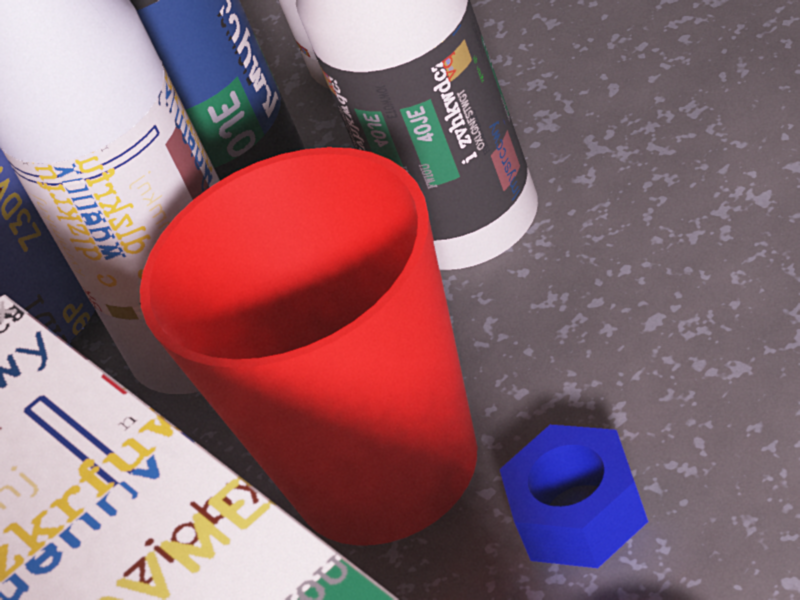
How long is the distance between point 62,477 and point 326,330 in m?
0.199

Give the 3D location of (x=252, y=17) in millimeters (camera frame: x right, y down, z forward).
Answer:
(-64, -122, 890)

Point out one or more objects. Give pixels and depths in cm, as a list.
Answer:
- cup (291,285): 67.2 cm

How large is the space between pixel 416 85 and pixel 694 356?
0.421 feet

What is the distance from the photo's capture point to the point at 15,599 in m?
0.474

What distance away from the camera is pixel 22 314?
21.43 inches

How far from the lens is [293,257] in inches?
26.24

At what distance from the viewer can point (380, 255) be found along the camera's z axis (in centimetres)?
66.0

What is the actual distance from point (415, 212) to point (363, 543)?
11.5 cm

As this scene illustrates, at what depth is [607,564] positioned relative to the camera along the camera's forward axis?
0.630m

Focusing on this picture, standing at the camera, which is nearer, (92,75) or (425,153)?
(92,75)

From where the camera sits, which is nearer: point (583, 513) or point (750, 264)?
point (583, 513)

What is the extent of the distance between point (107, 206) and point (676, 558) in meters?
0.216

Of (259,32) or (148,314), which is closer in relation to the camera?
(148,314)

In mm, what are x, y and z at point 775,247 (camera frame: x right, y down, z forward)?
(128, -18, 701)

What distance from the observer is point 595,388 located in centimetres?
68.1

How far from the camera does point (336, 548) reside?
0.667 meters

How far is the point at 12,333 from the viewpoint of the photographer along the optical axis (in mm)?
540
